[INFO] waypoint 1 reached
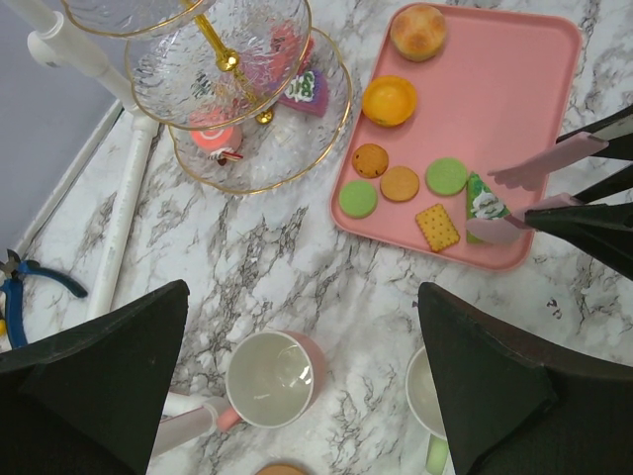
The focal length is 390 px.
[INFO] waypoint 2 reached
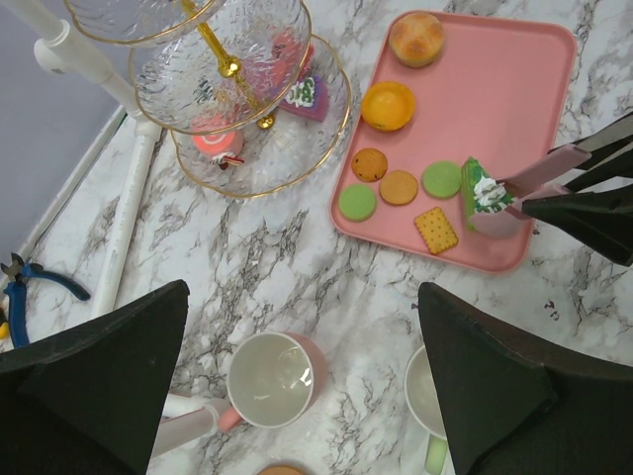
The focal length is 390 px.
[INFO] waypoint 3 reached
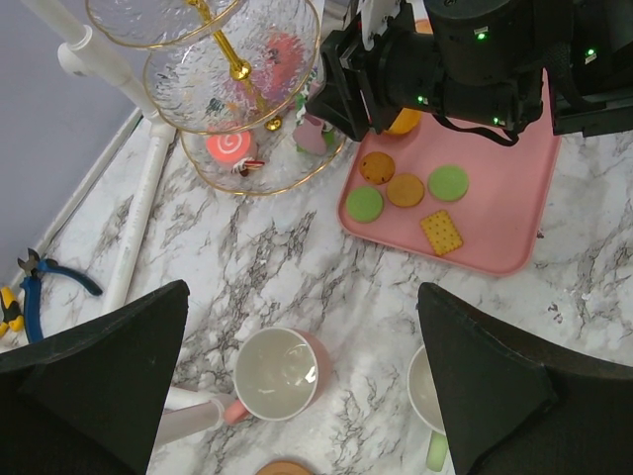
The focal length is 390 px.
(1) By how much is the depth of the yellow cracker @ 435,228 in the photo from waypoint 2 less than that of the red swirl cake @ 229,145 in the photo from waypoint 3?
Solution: 75 millimetres
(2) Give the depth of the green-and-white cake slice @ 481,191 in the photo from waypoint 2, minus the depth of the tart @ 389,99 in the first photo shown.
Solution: -80 millimetres
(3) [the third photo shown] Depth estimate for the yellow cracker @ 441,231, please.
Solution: Approximately 437 millimetres
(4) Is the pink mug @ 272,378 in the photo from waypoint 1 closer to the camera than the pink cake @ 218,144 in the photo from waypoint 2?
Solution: Yes
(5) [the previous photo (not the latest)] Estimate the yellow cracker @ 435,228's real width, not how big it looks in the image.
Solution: Approximately 33 millimetres
